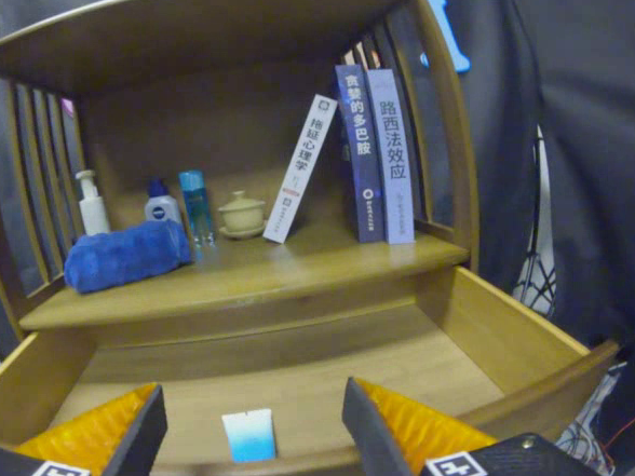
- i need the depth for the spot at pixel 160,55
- 44.9 centimetres
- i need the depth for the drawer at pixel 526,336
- 27.0 centimetres
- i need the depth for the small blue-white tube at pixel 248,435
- 26.6 centimetres
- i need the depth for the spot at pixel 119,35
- 33.5 centimetres
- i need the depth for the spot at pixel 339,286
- 36.0 centimetres
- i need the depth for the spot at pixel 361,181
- 45.2 centimetres
